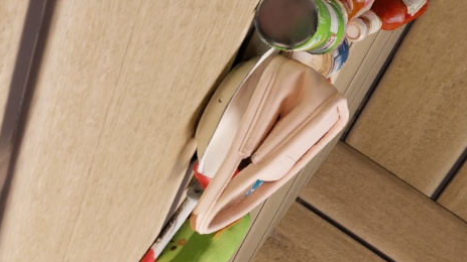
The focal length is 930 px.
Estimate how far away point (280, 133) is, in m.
1.044
